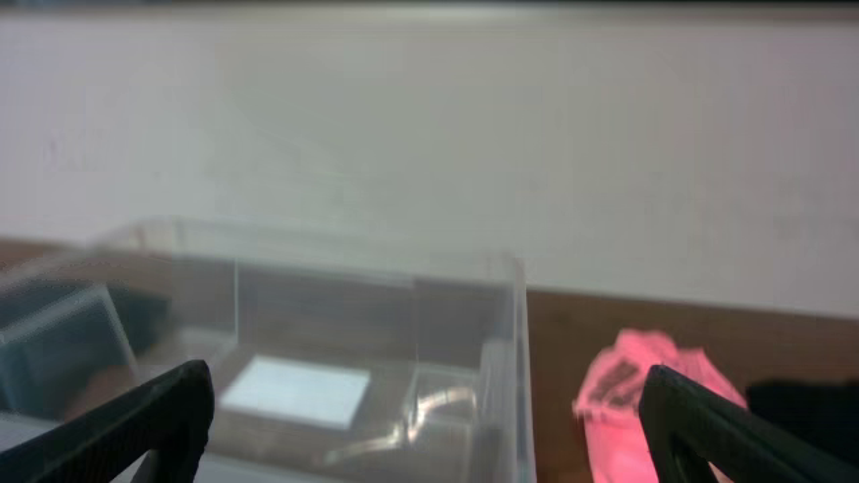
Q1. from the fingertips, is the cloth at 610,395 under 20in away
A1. yes

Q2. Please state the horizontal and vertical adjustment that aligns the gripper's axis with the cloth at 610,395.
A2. 6.1in right, then 7.9in down

